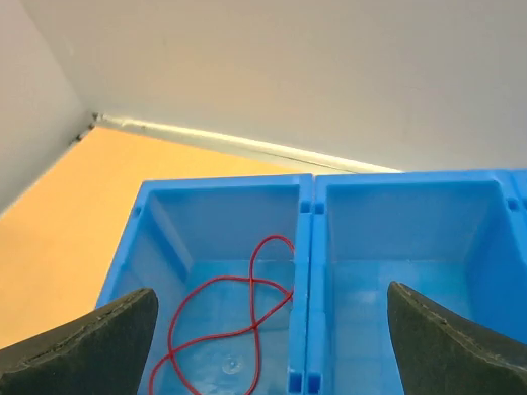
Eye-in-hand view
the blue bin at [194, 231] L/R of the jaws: Left.
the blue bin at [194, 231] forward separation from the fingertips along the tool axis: 16.8 centimetres.
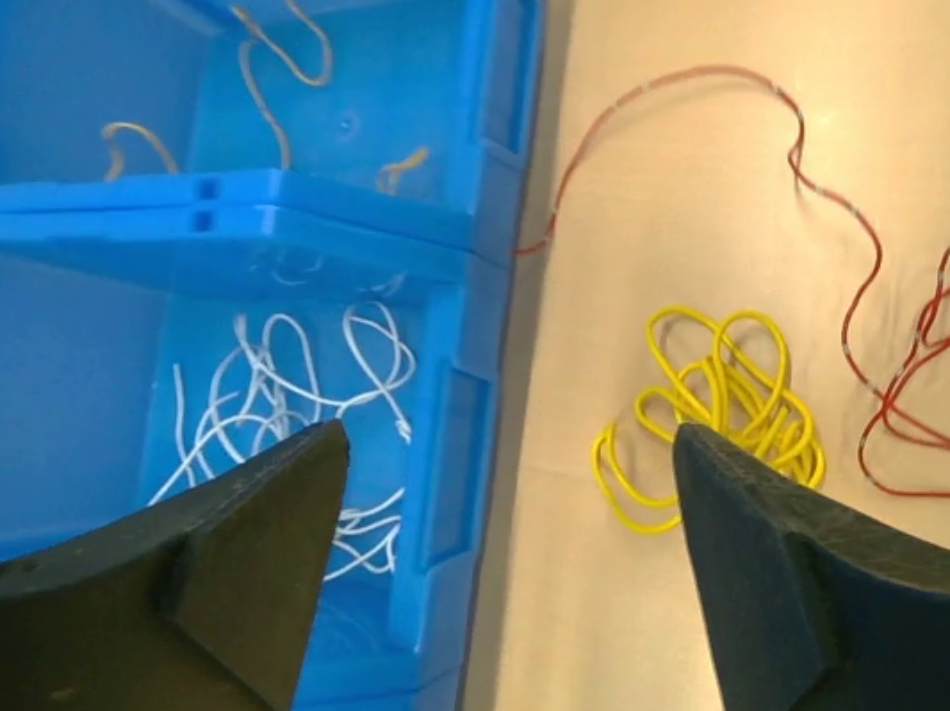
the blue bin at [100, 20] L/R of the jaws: Left.
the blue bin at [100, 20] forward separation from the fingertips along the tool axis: 26.1 centimetres.
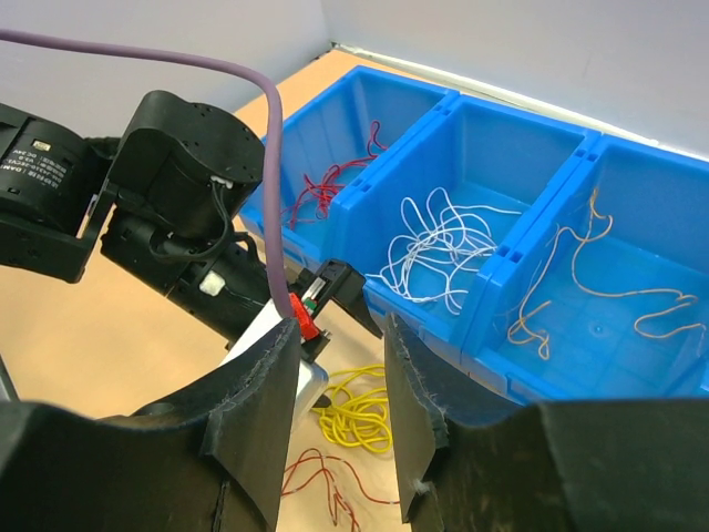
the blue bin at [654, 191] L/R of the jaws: Right.
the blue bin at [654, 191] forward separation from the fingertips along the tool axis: 22.1 centimetres.
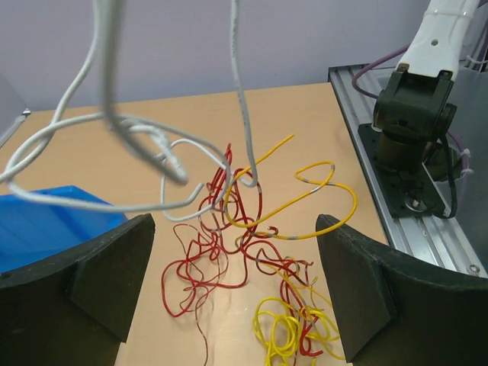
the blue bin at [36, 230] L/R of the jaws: Left.
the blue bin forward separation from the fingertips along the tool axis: 11.8 centimetres.
